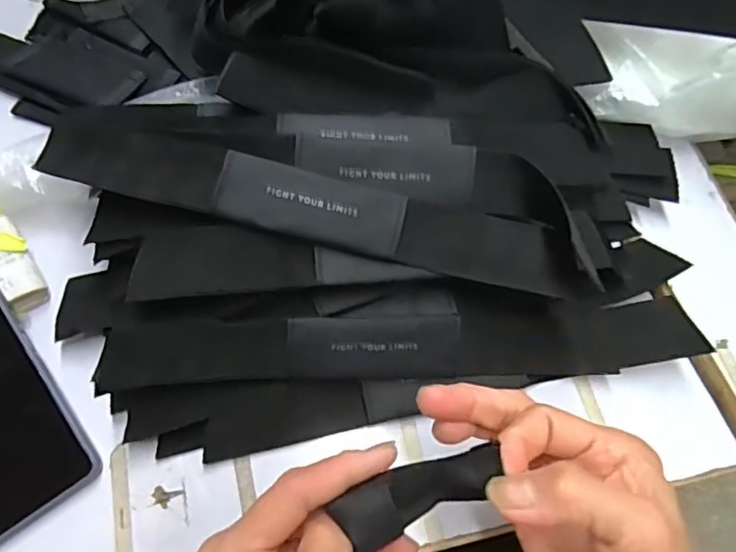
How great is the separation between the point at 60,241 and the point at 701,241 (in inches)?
18.10

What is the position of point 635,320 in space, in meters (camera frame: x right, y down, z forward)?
(0.171, 0.028, 0.374)

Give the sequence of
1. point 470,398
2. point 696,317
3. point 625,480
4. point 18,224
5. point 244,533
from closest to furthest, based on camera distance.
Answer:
point 244,533 → point 625,480 → point 470,398 → point 18,224 → point 696,317

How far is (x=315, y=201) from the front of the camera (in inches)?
12.18

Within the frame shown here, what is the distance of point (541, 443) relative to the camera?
0.821ft

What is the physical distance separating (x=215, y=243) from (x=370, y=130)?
114mm

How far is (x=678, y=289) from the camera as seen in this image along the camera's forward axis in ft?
1.34

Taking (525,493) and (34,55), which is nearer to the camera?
(525,493)

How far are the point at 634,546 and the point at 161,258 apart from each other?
245mm

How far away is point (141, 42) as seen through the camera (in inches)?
16.66

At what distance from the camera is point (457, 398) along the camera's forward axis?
0.27 metres

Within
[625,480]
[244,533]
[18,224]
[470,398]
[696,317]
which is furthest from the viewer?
[696,317]

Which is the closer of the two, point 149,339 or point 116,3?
point 149,339

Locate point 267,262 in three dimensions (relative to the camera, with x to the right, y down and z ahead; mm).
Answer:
(-59, -8, 317)

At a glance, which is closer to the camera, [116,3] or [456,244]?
[456,244]

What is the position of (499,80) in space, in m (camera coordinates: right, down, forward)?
(0.086, -0.131, 0.371)

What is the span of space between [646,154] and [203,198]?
1.009ft

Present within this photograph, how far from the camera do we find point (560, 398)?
0.38 m

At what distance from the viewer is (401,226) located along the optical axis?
0.32 metres

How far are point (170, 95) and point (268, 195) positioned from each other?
0.13 m

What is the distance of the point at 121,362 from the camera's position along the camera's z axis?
298 mm

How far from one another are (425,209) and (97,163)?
19.3cm

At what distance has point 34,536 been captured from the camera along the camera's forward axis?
1.035 ft
